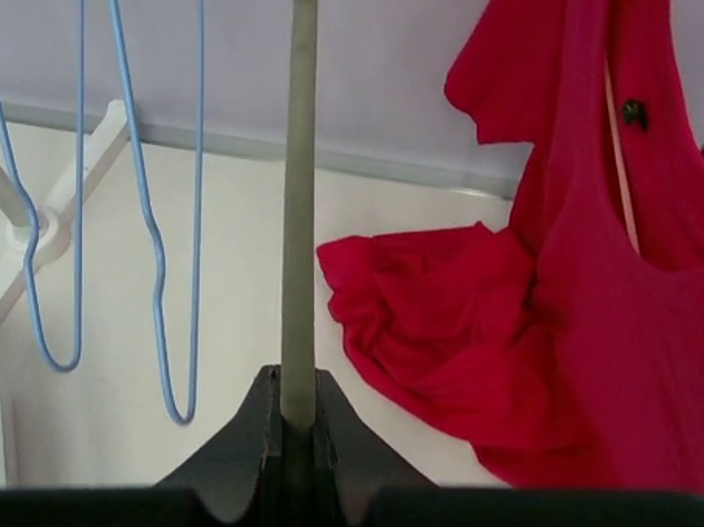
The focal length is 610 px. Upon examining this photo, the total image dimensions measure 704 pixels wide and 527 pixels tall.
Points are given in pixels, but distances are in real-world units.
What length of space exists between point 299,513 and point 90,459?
0.47 m

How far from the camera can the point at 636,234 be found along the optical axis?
28.6cm

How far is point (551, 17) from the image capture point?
433 mm

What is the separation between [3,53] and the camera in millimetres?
653

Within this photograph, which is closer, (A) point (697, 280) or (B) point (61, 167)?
(A) point (697, 280)

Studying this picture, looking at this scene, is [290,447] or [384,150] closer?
[290,447]

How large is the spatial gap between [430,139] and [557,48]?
0.663 feet

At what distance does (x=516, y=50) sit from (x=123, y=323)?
1.356ft

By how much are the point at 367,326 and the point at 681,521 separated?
0.49m

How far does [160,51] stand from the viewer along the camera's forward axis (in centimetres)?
60.6

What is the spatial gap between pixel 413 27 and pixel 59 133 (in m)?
0.42

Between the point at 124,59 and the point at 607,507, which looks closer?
the point at 607,507

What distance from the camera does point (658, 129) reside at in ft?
0.91

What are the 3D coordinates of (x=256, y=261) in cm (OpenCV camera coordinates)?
(-9.5, -0.1, 59.2)

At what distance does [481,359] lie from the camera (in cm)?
47.4

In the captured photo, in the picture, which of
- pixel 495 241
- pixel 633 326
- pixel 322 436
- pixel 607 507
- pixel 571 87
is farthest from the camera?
pixel 495 241

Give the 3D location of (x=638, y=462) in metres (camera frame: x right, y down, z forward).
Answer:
(0.134, 0.094, 0.289)

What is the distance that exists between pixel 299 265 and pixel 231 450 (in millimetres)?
46

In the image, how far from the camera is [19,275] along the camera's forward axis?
57.1cm

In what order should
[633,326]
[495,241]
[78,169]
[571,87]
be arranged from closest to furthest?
[633,326], [571,87], [495,241], [78,169]

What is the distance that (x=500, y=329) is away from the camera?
48.3cm

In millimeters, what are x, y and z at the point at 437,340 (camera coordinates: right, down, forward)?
(71, 66, 517)

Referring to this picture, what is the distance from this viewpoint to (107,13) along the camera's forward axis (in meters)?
0.58
